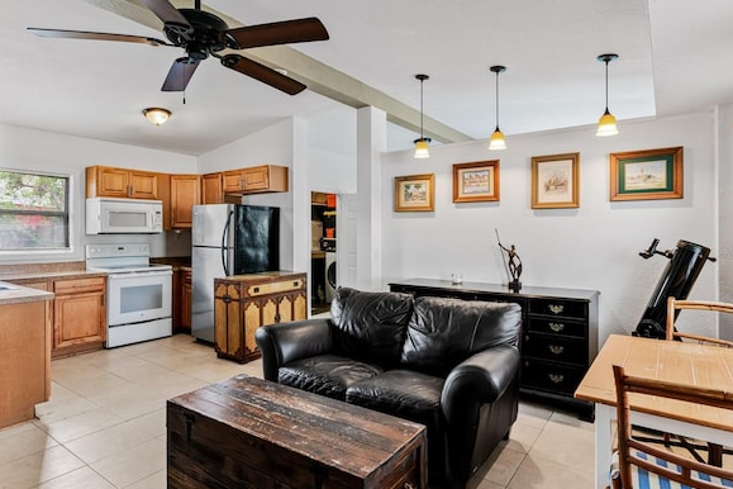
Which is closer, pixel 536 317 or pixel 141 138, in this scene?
pixel 536 317

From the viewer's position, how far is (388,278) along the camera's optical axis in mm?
4744

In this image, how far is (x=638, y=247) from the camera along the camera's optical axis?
3.42 m

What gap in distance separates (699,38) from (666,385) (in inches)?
68.3

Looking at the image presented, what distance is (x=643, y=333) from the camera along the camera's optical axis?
290 centimetres

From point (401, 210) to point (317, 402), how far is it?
113 inches

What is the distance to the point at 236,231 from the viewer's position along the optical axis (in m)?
4.89

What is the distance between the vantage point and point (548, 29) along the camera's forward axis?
2996mm

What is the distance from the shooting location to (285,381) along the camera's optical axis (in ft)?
9.18

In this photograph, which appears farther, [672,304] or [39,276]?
[39,276]

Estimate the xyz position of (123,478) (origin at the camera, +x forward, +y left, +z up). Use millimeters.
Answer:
(2310, 1361, -1307)

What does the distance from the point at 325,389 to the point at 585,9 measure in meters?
2.90

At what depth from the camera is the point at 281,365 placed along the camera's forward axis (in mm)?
2898

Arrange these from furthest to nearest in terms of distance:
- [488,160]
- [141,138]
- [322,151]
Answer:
1. [322,151]
2. [141,138]
3. [488,160]

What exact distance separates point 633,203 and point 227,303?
3964 mm

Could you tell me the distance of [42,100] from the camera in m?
4.04

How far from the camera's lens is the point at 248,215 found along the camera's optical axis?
5.04 m

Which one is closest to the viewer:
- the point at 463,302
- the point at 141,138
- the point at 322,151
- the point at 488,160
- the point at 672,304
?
the point at 672,304

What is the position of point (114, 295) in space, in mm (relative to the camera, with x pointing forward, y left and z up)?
(4868, 2948, -601)

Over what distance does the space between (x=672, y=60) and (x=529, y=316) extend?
1.93 metres

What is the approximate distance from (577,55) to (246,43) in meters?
2.67

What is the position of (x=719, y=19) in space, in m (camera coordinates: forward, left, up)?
(1.82, -1.48, 0.94)

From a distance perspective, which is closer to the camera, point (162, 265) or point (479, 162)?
point (479, 162)
